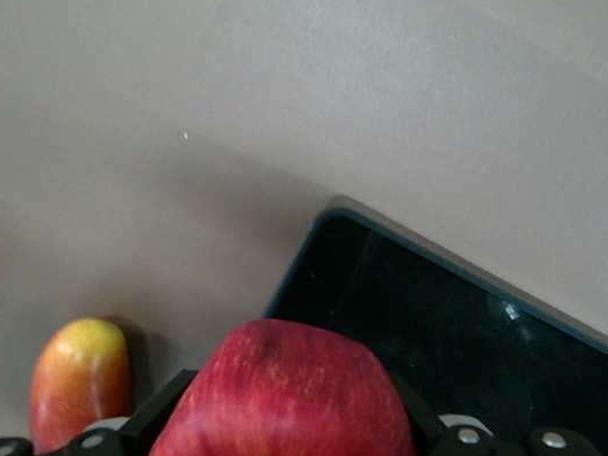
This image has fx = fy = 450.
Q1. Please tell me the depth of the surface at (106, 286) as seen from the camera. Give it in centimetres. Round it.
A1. 33 centimetres, roughly.

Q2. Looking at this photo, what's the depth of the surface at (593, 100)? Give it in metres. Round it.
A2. I'd say 0.28 metres.

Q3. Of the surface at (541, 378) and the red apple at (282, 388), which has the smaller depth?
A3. That would be the red apple at (282, 388).

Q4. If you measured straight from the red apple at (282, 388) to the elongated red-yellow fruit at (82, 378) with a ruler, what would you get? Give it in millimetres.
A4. approx 254 millimetres

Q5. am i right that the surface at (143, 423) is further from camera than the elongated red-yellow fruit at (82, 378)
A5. No

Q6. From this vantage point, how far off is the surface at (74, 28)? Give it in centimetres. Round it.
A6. About 29 centimetres.

